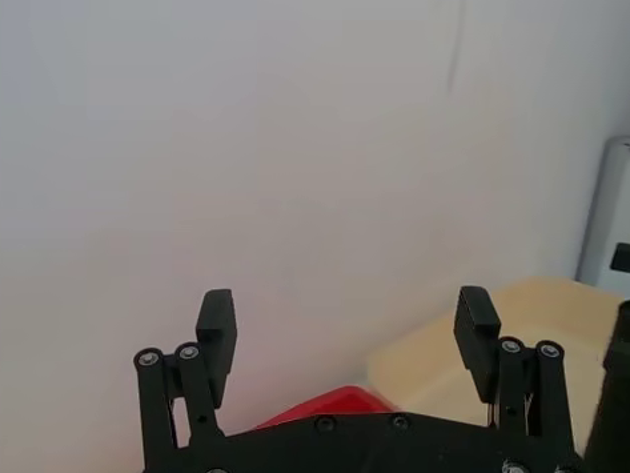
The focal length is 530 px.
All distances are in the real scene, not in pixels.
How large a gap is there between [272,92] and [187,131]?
78 millimetres

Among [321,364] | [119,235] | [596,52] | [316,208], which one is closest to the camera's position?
[119,235]

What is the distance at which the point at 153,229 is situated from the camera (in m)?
0.389

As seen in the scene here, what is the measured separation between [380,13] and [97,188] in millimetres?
283

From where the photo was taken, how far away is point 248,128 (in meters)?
0.416

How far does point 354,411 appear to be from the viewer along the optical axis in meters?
0.441

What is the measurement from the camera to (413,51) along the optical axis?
0.506m

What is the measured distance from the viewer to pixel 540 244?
2.602ft

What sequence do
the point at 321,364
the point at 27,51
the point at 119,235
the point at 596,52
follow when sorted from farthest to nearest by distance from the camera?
the point at 596,52, the point at 321,364, the point at 119,235, the point at 27,51

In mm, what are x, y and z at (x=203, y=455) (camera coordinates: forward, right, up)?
(105, -23, -44)

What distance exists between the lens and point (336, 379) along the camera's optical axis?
568 millimetres

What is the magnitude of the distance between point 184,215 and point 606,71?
68.5 centimetres

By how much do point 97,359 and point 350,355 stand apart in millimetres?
275

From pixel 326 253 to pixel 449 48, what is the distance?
24.5 cm

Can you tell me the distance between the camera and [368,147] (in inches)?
19.83

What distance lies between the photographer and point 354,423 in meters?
0.110

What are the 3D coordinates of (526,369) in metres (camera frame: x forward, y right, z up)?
(0.143, 0.059, -0.037)

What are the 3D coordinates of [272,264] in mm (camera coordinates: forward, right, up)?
(468, -37, -25)

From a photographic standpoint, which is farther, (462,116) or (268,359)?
(462,116)

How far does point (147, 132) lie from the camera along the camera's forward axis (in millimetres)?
367

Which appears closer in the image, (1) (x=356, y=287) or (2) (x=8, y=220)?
(2) (x=8, y=220)

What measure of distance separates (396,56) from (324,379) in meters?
0.332

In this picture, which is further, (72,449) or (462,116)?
(462,116)
